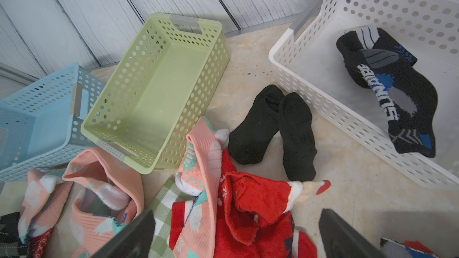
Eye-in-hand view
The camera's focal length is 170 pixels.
The camera is separated from the limp black sock located at (406, 95) by 0.20 metres.
With respect to the fingers, the green basket located at (151, 103) is located on the left.
The remaining forward travel before the fingers are even with the white basket located at (433, 22) is 0.23 metres.
From where the picture was taken, the green basket located at (151, 103) is about 0.41 metres away.
